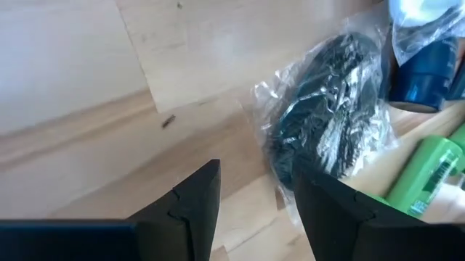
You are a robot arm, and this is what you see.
**If you swept your gaze across the photo from one side edge to the other, which edge, right or left, should you start from to reach the dark blue tube as late as possible?**
left

**If the items were listed from top to bottom as they appear in the image, would the dark blue tube come after the green bottle seen at x=426, y=174?**
no

**For a loop over y counting up from 0 in top-left-origin pixel coordinates, which is reached first, the green bottle seen at x=426, y=174 or the dark blue tube?**
the dark blue tube

**Is the dark blue tube farther from the right or left edge of the photo?**
left

